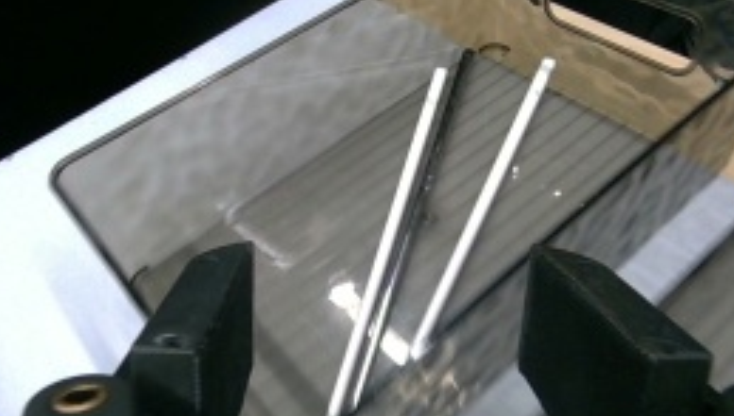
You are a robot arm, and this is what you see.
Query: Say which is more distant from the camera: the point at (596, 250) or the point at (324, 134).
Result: It's the point at (324, 134).
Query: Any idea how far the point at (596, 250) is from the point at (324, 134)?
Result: Somewhere around 15.3 centimeters.
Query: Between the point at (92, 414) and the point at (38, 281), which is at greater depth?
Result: My answer is the point at (38, 281).
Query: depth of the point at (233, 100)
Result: 27.6 centimeters.
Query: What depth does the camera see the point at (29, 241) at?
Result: Around 31.2 centimeters.
